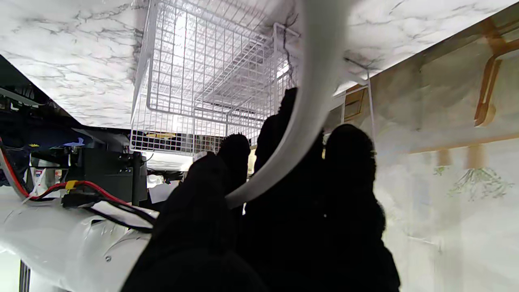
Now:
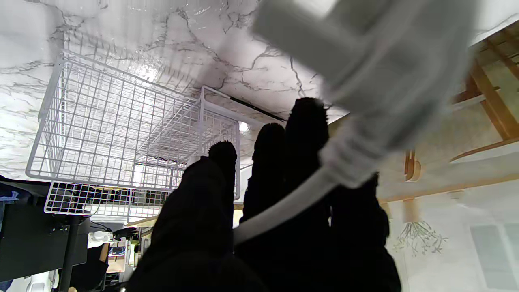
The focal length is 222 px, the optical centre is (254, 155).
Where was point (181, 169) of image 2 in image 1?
[236, 116]
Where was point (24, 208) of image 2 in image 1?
[98, 151]
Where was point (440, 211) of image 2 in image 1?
[510, 157]
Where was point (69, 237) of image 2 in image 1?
[134, 178]
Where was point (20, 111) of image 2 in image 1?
[103, 57]
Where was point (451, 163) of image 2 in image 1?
out of view
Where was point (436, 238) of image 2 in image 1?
[500, 184]
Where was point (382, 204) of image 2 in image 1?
[442, 151]
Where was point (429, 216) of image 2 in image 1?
[495, 163]
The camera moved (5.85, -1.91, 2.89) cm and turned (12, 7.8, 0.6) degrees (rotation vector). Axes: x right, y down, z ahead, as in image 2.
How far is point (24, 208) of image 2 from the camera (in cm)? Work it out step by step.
Match in image 1: (98, 151)
Lens distortion: too large to triangulate
Estimated depth ≈ 94.7 cm
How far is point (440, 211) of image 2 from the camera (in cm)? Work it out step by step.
Match in image 1: (510, 157)
Lens distortion: too large to triangulate
Estimated depth ≈ 42.4 cm
